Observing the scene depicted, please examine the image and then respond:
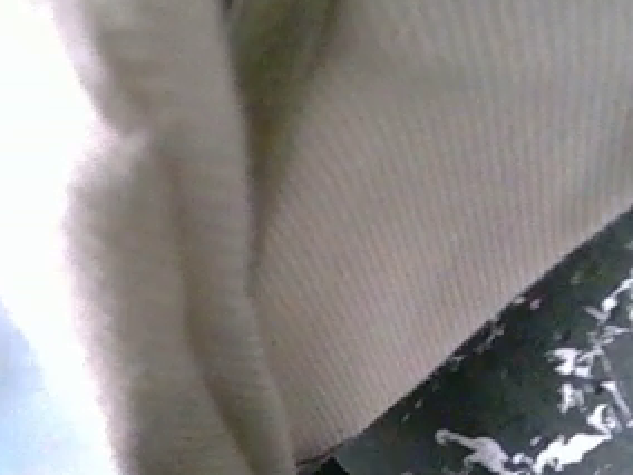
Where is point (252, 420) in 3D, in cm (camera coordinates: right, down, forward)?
(-0.6, 1.8, 8.3)

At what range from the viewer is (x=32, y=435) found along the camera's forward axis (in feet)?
1.603

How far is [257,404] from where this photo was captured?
8.3 centimetres

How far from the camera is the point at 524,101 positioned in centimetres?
9.5

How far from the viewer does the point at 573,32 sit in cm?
9.2

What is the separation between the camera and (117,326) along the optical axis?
0.072 meters

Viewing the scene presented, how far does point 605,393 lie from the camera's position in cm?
17.0

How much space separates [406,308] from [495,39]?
3.4 centimetres

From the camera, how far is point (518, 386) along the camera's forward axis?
0.611ft

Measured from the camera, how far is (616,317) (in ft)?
0.527

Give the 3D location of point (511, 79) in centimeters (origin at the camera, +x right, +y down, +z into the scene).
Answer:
(2.0, -1.6, 9.4)

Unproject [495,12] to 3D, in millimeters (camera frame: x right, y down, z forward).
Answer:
(18, -22, 90)

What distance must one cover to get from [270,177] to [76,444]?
0.366 meters

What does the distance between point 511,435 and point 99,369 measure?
14.1 cm

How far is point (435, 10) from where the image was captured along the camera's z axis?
0.090 meters
